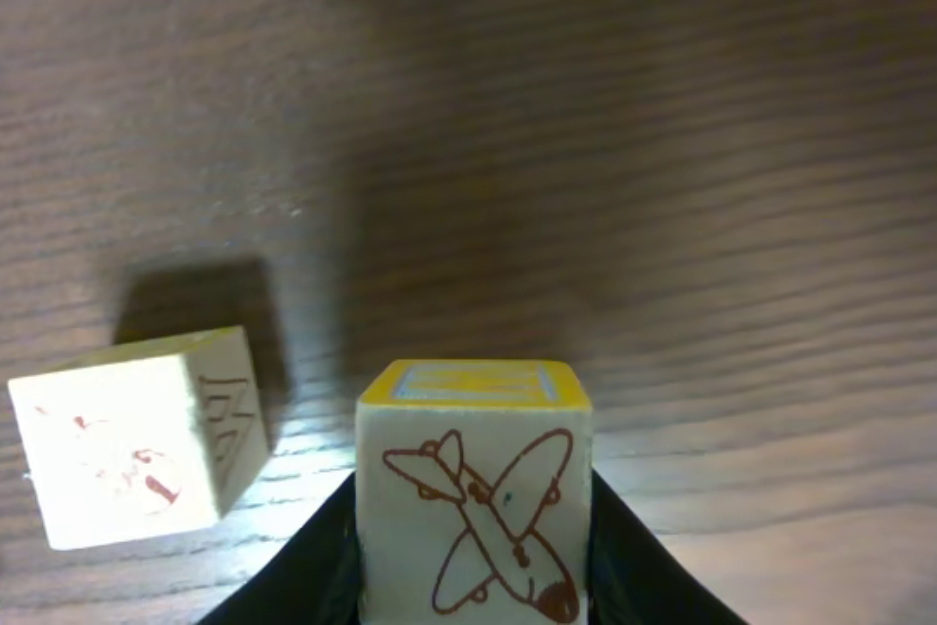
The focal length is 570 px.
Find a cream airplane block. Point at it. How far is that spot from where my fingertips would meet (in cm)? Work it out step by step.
Where the fingertips would meet: pixel (462, 517), depth: about 9.5 cm
Cream airplane block: pixel (472, 467), depth: about 6.8 cm
Ahead = object depth - fingertip depth = 6.8 - 9.5 = -2.7 cm
Right of the fingertips: about 0.1 cm
Down from the fingertips: about -1.6 cm
Straight-line distance = sqrt(ahead^2 + right^2 + down^2) = sqrt((-2.7)^2 + 0.1^2 + (-1.6)^2) = 3.1 cm
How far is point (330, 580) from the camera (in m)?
0.063
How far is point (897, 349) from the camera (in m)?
0.123
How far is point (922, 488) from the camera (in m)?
0.128
